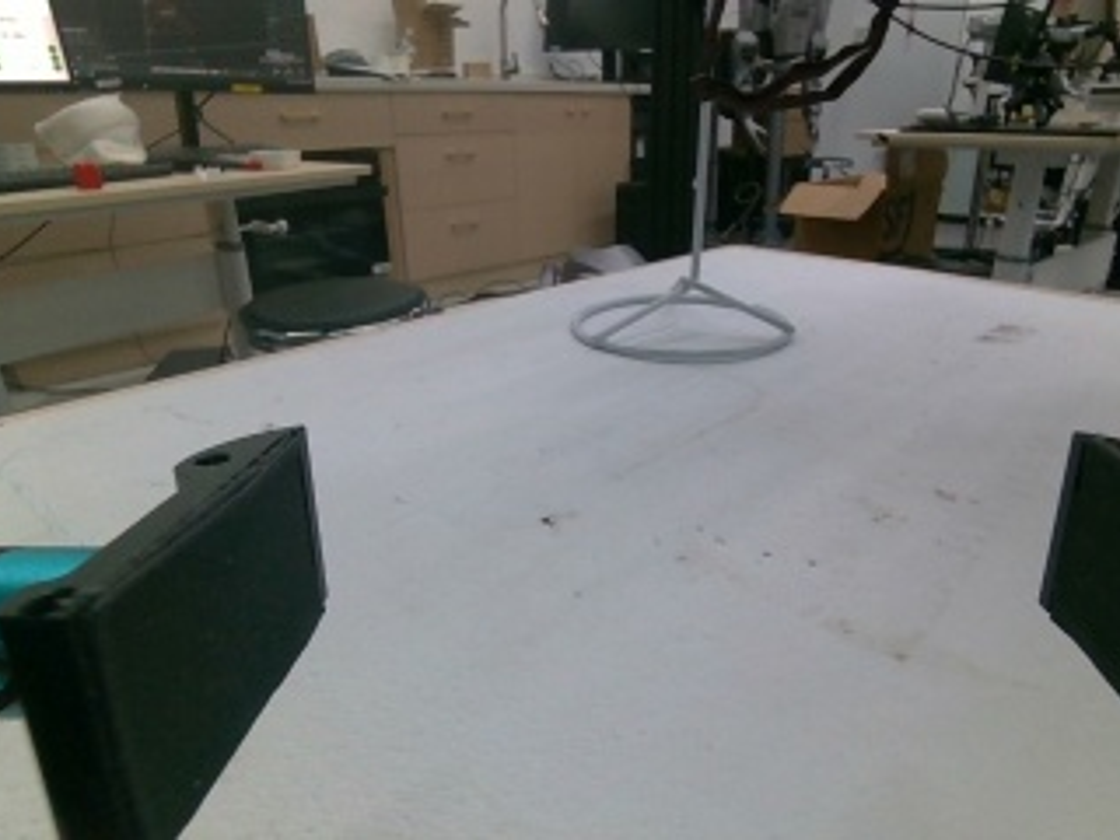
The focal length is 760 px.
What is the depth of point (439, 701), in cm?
18.4
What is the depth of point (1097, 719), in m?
0.178
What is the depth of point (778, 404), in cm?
36.2
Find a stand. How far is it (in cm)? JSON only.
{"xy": [691, 292], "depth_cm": 55.2}
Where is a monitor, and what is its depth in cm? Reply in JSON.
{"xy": [159, 43], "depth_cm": 160.3}
